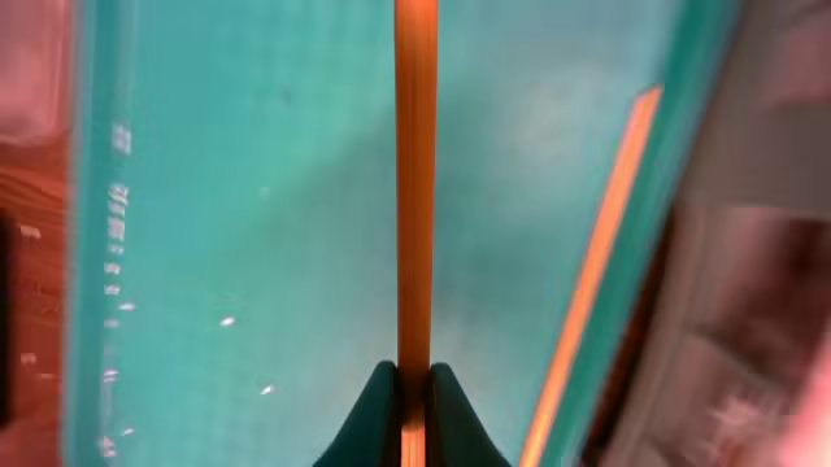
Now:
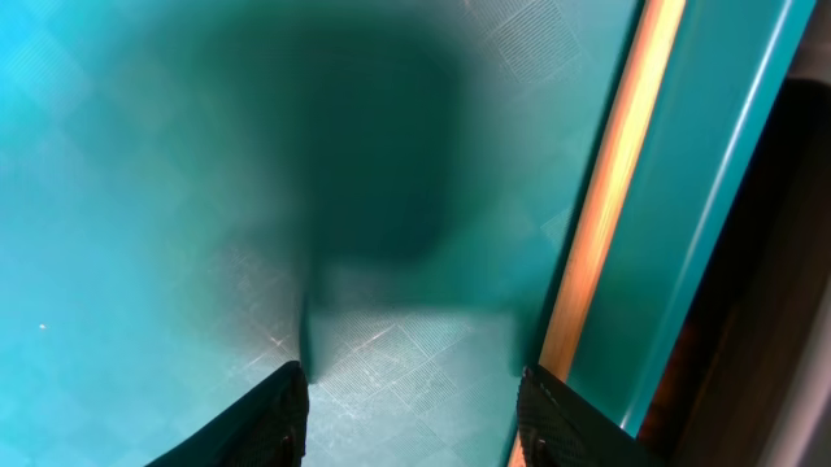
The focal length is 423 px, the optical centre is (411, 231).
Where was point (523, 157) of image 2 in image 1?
[571, 213]
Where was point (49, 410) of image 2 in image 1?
[346, 304]
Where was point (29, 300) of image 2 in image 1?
[354, 252]
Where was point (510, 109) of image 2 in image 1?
[566, 194]
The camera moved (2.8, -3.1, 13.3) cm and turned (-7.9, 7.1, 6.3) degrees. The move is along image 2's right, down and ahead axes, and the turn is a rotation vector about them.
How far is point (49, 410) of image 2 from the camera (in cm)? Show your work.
Match in image 1: (346, 304)
Lens distortion: small
With the camera's turn undone = (346, 304) rotated by (7.9, -7.1, -6.3) degrees = (298, 256)
Shift in x = 298 - 49 = 249 px
Pixels from centre = 298 - 411 = -113 px
Depth = (focal length × move right - pixels from centre × move ahead) / shift = (423 × 2.8 - (-113) × 13.3) / 249 = (1184.4 - (-1502.9)) / 249 = 2687.3 / 249 = 10.8 cm
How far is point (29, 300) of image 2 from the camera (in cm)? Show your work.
Match in image 1: (354, 252)
Lens distortion: small
With the camera's turn undone = (354, 252) rotated by (7.9, -7.1, -6.3) degrees = (299, 203)
Shift in x = 299 - 29 = 270 px
Pixels from centre = 299 - 411 = -112 px
Depth = (focal length × move right - pixels from centre × move ahead) / shift = (423 × 2.8 - (-112) × 13.3) / 270 = (1184.4 - (-1489.6)) / 270 = 2674 / 270 = 9.9 cm
